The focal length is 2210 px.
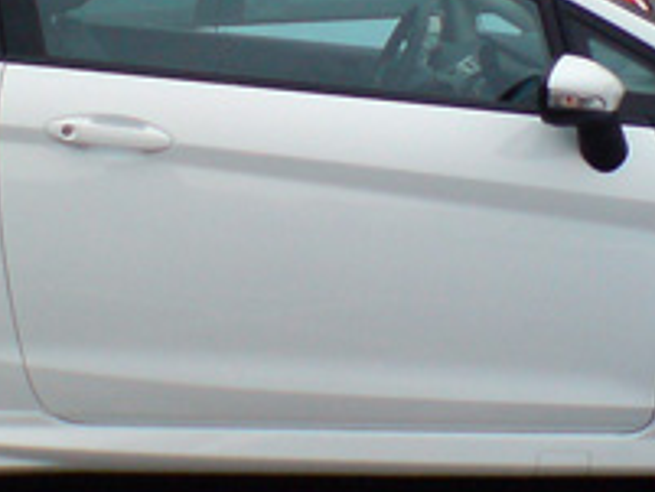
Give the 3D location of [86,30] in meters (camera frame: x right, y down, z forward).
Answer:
(-0.55, -0.49, 5.01)

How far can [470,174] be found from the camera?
4.95 meters

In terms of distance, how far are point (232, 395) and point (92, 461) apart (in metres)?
0.36

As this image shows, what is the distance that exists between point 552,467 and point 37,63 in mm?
1493

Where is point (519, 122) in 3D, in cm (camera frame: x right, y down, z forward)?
(43, -28, 501)

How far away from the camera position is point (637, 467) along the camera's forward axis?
512 cm

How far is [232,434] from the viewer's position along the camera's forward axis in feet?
16.4

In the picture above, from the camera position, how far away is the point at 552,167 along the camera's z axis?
499 centimetres

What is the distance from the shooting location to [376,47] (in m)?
5.09

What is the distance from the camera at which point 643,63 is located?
511 centimetres

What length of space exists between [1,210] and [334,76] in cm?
81

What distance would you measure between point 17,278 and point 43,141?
0.31m

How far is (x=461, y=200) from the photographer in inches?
195

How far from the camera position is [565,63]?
489 cm

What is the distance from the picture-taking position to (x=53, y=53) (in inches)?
196

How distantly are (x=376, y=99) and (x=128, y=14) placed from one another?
601 millimetres

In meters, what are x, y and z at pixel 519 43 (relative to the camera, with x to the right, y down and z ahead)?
(0.44, -0.47, 5.11)
